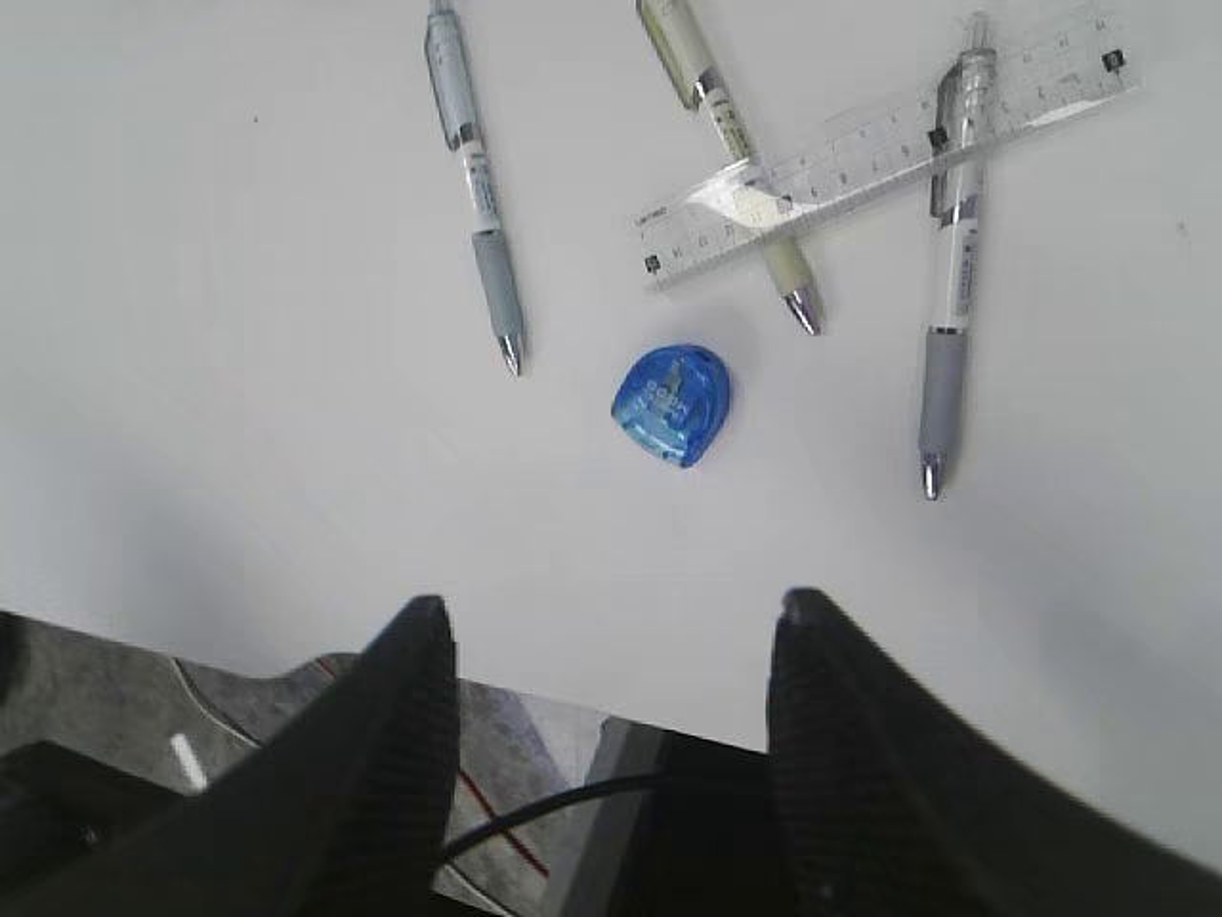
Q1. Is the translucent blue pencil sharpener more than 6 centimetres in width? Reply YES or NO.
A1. NO

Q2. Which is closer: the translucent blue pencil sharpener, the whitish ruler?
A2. the whitish ruler

